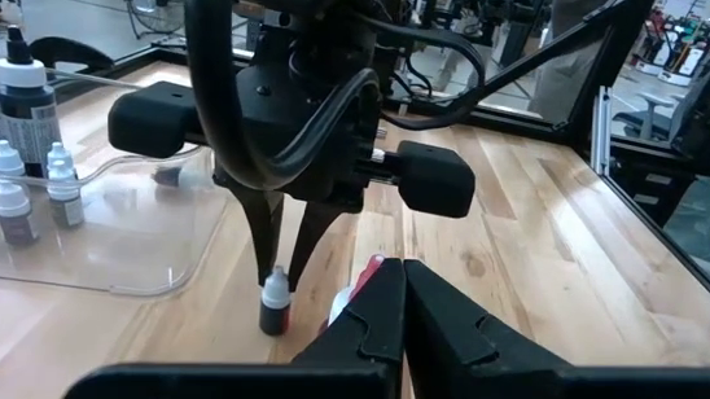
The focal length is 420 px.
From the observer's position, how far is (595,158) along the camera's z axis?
66.0 centimetres

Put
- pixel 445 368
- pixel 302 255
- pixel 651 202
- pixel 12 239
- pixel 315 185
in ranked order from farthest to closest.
pixel 651 202, pixel 12 239, pixel 302 255, pixel 315 185, pixel 445 368

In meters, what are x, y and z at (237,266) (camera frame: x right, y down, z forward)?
(-0.089, 0.051, 0.321)

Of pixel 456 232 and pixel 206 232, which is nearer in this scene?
pixel 206 232

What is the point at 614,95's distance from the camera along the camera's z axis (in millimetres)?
728

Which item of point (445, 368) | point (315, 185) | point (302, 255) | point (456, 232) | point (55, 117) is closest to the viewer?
point (445, 368)

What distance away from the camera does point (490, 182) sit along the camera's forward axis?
0.54 meters

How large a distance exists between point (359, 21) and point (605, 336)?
0.30m

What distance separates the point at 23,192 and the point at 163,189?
0.378ft

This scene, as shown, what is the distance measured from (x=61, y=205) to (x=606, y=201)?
61.1cm

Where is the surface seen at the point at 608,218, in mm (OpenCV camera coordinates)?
(318, 24, 512)

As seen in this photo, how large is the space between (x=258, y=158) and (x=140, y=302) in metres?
0.22

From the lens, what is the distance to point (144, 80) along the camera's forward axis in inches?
24.66

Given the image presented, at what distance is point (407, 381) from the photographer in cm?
25.8

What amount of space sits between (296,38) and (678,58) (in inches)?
143.48

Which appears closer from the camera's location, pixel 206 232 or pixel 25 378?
pixel 25 378

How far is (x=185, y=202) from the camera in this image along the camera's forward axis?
14.93 inches

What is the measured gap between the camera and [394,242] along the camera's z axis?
1.262 ft

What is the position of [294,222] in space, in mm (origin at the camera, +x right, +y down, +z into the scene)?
(-54, 21, 383)

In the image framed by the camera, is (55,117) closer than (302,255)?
No

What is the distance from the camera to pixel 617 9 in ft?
2.09

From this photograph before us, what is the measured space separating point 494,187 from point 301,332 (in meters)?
0.35

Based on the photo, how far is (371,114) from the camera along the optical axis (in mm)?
189
